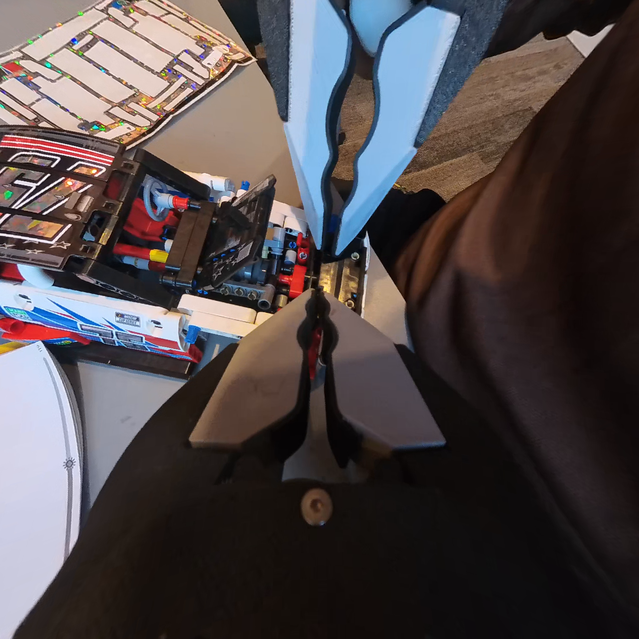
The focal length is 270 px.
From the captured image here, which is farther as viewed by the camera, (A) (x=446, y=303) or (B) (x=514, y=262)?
(A) (x=446, y=303)

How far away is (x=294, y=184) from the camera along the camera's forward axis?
0.739ft

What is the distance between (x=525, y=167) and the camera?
0.546 ft

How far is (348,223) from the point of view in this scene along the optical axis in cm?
14.1

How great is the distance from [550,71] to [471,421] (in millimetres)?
2356

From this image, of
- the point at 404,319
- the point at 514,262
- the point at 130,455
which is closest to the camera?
the point at 130,455

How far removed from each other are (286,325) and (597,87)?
20.0 cm

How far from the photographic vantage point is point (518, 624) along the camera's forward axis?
0.124 feet

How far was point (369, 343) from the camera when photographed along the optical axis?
96 mm

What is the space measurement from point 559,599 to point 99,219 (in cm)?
18.9

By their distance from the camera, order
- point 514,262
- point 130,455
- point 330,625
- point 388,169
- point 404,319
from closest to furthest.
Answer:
point 330,625, point 130,455, point 388,169, point 514,262, point 404,319

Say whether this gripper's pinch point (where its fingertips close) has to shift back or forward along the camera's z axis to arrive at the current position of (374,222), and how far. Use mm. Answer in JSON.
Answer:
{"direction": "forward", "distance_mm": 150}

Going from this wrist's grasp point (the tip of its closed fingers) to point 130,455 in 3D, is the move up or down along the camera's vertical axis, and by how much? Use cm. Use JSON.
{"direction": "down", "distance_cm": 4.6}

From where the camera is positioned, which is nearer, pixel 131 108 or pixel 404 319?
pixel 404 319

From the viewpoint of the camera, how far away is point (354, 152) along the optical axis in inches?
45.35

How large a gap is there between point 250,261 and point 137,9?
35.0 cm

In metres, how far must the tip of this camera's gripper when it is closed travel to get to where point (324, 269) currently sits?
0.018

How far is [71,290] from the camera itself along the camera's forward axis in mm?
131

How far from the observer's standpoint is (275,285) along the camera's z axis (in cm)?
16.1

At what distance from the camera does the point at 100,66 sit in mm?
241

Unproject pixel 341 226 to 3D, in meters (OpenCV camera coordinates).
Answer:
(0.012, -0.049, 0.142)

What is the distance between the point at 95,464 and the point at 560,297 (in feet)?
0.852

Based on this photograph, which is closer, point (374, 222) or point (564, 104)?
point (564, 104)

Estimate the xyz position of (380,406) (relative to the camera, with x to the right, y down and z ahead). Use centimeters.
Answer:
(1.7, 2.4, 7.3)

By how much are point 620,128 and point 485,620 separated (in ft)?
0.620

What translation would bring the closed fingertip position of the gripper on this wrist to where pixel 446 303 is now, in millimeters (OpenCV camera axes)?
(81, 5, 19)

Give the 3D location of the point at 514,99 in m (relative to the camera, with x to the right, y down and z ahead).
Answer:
(1.001, -1.131, 1.378)
